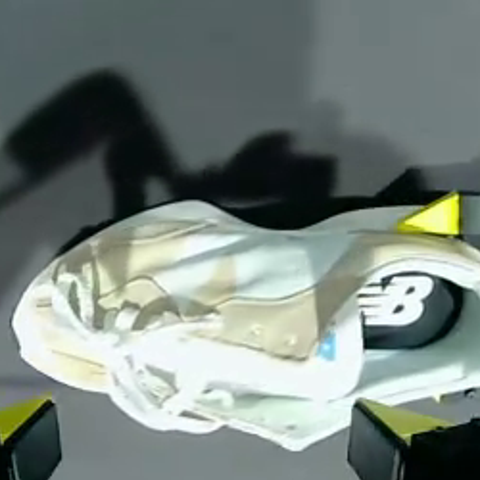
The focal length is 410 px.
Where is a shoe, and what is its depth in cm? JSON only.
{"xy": [258, 329], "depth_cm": 16.3}
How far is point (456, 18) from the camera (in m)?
0.200
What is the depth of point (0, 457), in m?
0.065
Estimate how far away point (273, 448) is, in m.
0.293
